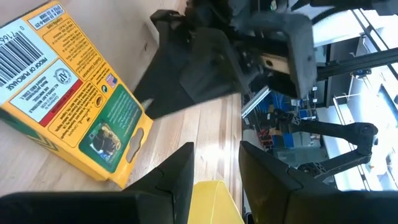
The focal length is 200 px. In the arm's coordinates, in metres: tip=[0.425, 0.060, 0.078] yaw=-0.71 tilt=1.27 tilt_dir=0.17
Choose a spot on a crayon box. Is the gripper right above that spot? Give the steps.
Crayon box: at (73, 93)
Spot straight below the gripper: (112, 164)
Gap right in the picture ≈ -0.042 m
Gap up in the picture ≈ 0.034 m
Picture right, in the arm's axes = (cos(yaw), sin(yaw)) = (cos(-0.71), sin(-0.71)) = (0.758, -0.652)
Picture up, in the arm's axes = (-sin(yaw), cos(yaw)) = (0.652, 0.758)
Move = gap right × picture right + gap up × picture up = -0.042 × (0.758, -0.652) + 0.034 × (0.652, 0.758) = (-0.010, 0.053) m
New position = tip + move = (0.425, 0.060) + (-0.010, 0.053) = (0.415, 0.113) m
Length of the move = √((-0.010)² + 0.053²) = 0.054 m
Lined up (within 0.02 m)? 0.054 ≥ 0.02, so no
